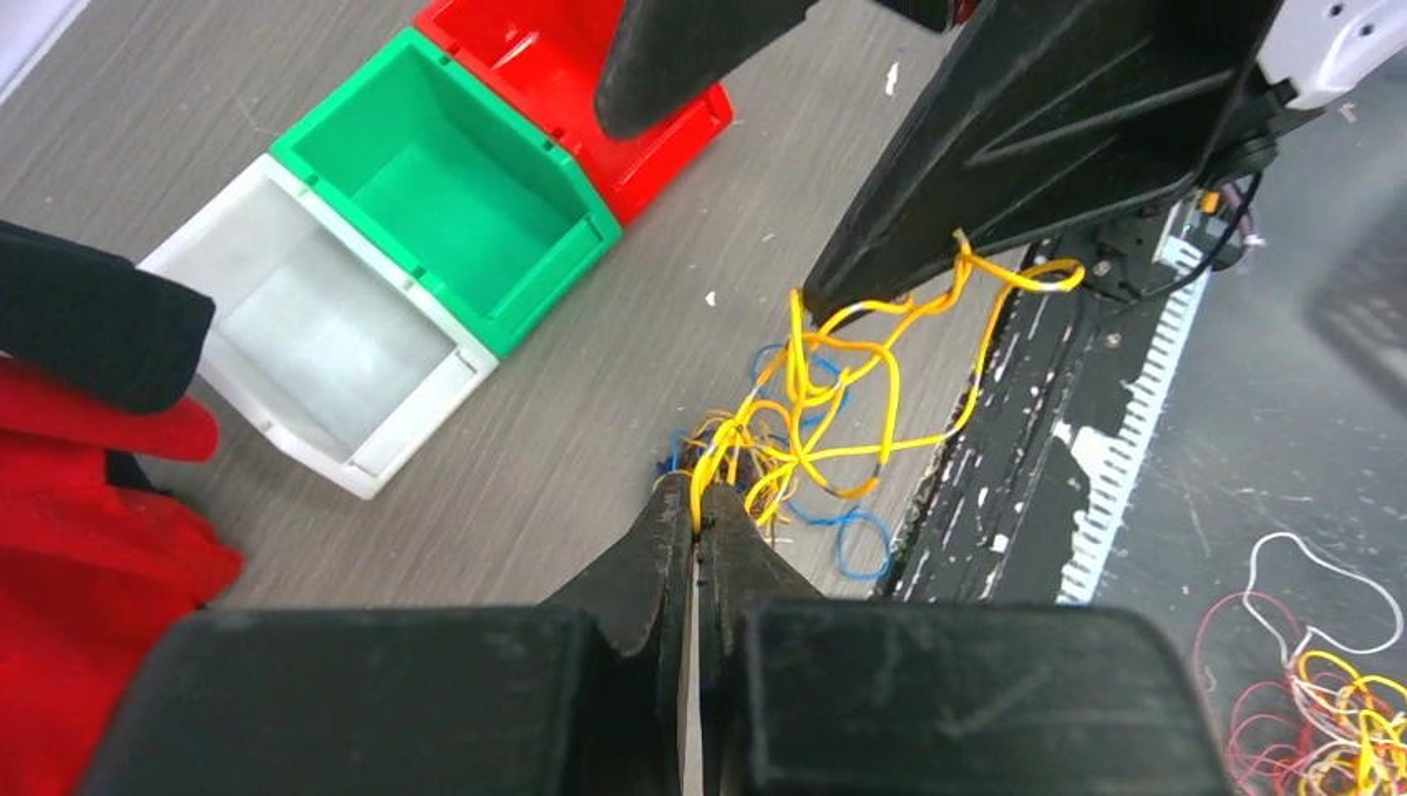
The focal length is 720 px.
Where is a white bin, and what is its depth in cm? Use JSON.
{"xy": [344, 364], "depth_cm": 48.7}
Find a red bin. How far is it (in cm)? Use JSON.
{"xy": [530, 45], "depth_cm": 53.9}
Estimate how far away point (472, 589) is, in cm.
46.7
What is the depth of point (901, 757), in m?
0.030
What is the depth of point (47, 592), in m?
0.315
